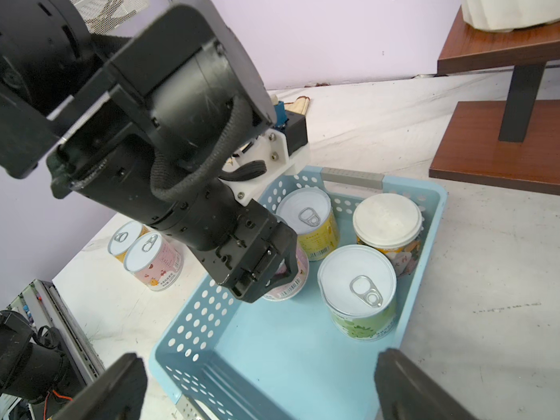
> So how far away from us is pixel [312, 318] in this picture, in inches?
Looks like 13 in.
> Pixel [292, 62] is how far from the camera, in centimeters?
I'd estimate 69 cm.
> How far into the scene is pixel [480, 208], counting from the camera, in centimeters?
I'd say 35 cm.
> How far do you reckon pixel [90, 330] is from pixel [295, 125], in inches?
That's roughly 19 in.
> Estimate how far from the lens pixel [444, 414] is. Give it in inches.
Its depth is about 3 in.
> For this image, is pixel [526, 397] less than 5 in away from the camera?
nope
